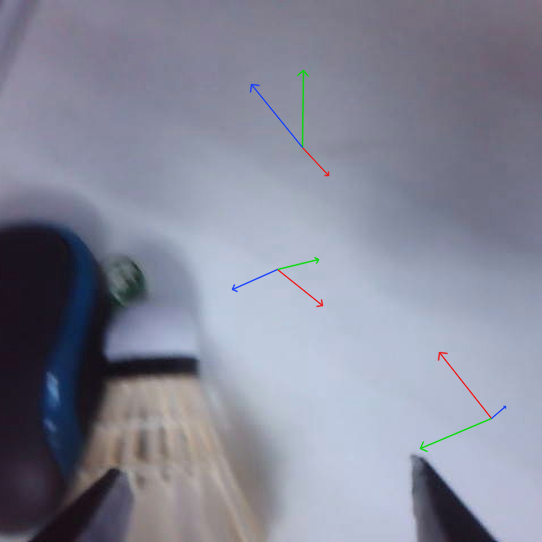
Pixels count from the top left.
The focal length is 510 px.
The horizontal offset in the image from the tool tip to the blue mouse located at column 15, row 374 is 0.07 m left.
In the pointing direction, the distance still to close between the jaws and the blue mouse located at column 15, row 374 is 0.04 m.
